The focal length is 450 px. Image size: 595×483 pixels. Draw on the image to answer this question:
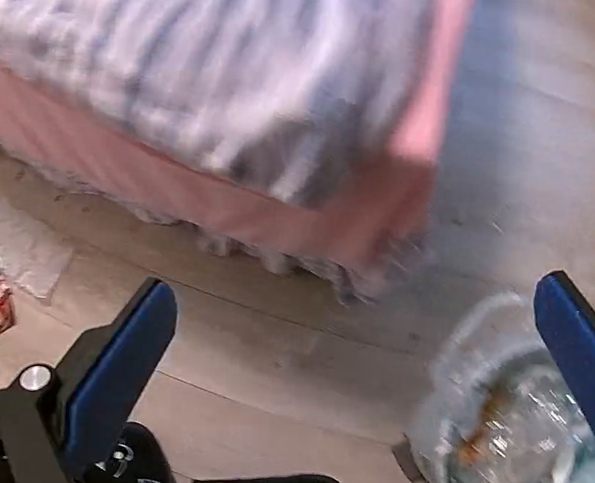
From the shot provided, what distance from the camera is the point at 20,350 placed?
0.758 meters

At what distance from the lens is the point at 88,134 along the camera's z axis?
0.559 m

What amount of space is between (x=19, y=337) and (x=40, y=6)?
0.654m

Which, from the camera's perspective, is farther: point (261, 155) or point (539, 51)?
point (539, 51)

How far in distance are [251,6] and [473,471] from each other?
1.733 feet

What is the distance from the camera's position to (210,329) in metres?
0.779

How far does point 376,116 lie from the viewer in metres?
0.335

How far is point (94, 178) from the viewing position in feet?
2.436

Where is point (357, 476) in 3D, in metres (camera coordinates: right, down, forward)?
(0.088, 0.409, 0.690)

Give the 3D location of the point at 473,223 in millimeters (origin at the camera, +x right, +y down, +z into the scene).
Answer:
(341, -28, 826)

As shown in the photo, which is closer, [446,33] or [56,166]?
[446,33]

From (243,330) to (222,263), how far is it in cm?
12.9

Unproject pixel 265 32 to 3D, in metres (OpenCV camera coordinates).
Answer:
(-0.031, -0.177, 0.352)

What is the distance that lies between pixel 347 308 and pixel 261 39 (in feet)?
1.757

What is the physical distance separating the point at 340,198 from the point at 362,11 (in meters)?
0.176

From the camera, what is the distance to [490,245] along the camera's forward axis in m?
0.812

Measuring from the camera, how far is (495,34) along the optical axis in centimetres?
97.7

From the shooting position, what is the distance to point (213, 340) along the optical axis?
77.3 cm

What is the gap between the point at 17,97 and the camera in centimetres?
55.0

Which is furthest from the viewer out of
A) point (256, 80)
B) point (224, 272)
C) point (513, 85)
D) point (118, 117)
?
point (513, 85)

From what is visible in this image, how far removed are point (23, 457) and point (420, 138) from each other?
350mm

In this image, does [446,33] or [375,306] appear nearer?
[446,33]

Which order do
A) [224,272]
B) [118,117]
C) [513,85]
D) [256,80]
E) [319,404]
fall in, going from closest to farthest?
[256,80], [118,117], [319,404], [224,272], [513,85]
